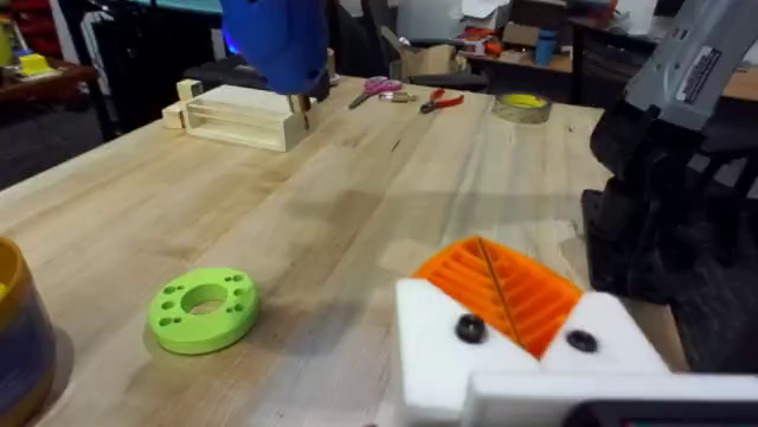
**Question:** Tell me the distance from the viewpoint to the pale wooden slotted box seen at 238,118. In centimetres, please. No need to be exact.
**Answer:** The pale wooden slotted box seen at 238,118 sits about 68 centimetres away.

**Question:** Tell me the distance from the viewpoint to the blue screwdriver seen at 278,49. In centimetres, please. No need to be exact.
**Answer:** The blue screwdriver seen at 278,49 sits about 20 centimetres away.

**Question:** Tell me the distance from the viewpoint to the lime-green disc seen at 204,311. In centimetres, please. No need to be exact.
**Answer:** The lime-green disc seen at 204,311 sits about 37 centimetres away.

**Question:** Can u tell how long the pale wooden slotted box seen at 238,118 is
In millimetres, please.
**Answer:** Around 199 millimetres, longest side.

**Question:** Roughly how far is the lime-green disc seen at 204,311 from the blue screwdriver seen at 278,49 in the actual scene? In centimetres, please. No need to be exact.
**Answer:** My estimate is 26 centimetres.

